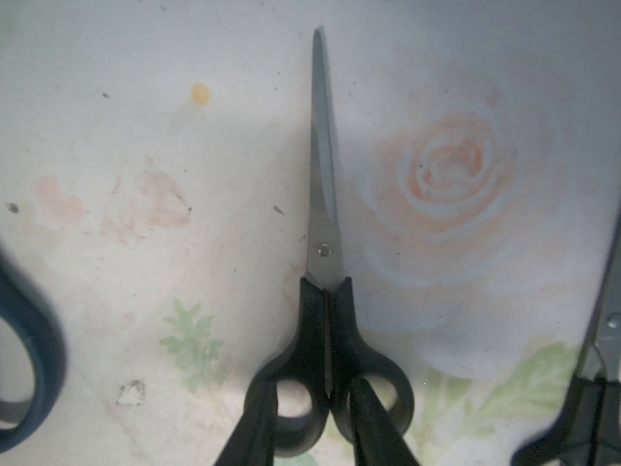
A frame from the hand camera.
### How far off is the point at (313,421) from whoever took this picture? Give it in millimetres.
97 mm.

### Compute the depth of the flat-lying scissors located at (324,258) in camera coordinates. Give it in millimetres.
95 mm.

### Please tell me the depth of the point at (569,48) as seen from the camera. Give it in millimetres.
90 mm.

